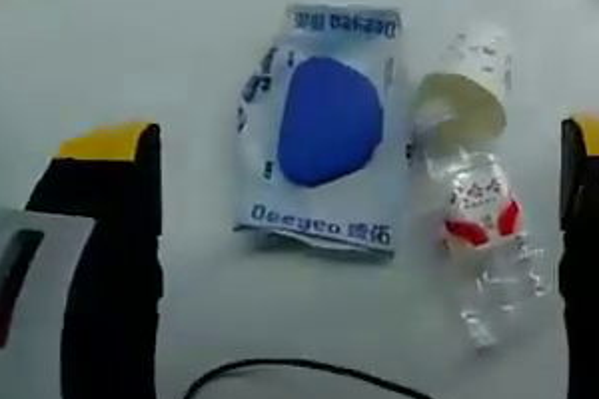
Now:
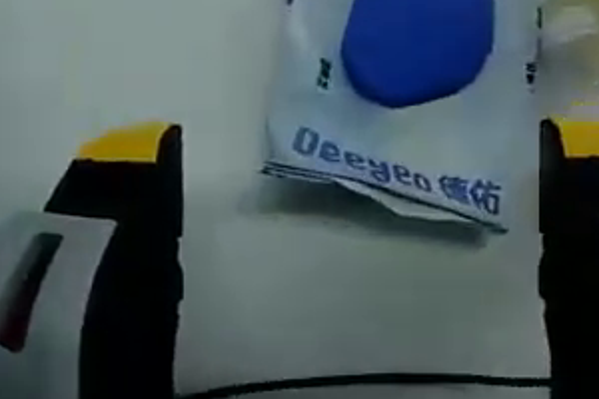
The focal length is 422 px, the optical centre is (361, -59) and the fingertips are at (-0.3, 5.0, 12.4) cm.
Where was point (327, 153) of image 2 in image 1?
[271, 217]
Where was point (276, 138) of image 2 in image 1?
[240, 211]
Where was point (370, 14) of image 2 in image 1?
[293, 128]
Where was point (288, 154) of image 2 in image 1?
[247, 220]
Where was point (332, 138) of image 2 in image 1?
[274, 208]
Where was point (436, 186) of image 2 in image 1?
[344, 230]
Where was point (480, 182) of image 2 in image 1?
[375, 225]
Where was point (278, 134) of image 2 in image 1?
[241, 209]
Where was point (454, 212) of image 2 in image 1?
[356, 245]
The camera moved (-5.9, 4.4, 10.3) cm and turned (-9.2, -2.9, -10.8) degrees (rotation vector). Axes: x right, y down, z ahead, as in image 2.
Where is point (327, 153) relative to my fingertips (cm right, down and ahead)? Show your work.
Same point in image 1: (271, 217)
Lens distortion: too large to triangulate
Estimated depth ≈ 14.0 cm
Right of the camera ≈ -1.2 cm
Down from the camera ≈ 7.7 cm
Offset = (right, down, depth) - fingertips = (-1.2, 7.7, 14.0) - (-0.3, 5.0, 12.4) = (-0.9, 2.7, 1.6) cm
Between the fingers? no
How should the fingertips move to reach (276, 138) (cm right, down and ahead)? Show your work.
Same point in image 1: (240, 211)
Lens distortion: too large to triangulate
Estimated depth ≈ 13.8 cm
Right of the camera ≈ -3.1 cm
Down from the camera ≈ 7.1 cm
Offset = (right, down, depth) - fingertips = (-3.1, 7.1, 13.8) - (-0.3, 5.0, 12.4) = (-2.8, 2.1, 1.4) cm
Between the fingers? no
